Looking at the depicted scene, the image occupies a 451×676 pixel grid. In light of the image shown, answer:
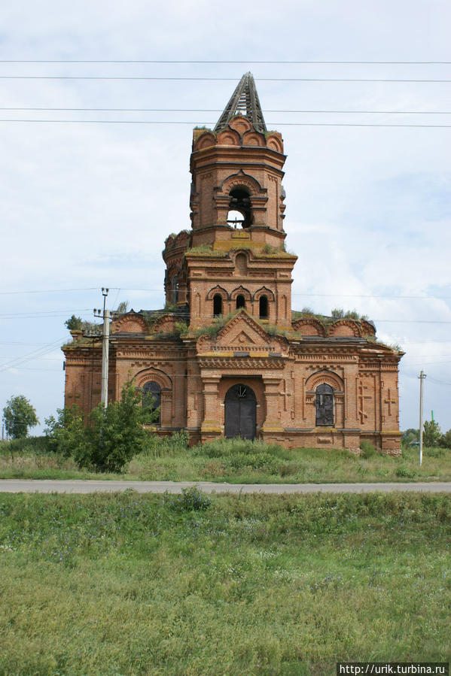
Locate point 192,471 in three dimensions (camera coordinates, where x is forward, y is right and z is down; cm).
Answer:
(2225, -112, 455)

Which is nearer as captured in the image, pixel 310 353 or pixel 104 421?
pixel 104 421

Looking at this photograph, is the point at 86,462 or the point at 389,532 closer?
the point at 389,532

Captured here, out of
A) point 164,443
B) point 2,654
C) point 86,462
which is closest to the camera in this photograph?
point 2,654

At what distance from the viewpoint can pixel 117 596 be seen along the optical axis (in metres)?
10.1

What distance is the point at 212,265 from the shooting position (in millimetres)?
31719

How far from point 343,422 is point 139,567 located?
20.9 metres

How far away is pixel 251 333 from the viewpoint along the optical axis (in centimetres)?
3009

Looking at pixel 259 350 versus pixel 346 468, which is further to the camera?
pixel 259 350

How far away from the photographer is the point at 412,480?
21.3 metres

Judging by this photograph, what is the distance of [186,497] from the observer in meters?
14.9

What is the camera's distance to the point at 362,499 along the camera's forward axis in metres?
15.6

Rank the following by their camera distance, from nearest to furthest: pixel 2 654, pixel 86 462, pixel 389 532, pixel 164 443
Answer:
pixel 2 654 < pixel 389 532 < pixel 86 462 < pixel 164 443

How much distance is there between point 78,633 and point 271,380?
21647 mm

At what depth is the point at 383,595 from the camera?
415 inches

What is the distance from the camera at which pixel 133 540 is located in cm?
1332

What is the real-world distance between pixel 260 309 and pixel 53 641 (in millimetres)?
24816

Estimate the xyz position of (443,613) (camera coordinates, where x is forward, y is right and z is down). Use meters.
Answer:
(10.09, 3.35, 4.26)

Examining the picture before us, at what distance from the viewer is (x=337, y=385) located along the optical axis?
1252 inches

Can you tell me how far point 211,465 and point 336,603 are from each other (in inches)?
533

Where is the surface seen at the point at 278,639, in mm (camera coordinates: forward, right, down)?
(8852, 712, 4079)

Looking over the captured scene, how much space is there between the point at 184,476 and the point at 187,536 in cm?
795

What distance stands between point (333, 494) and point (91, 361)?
20.0 m
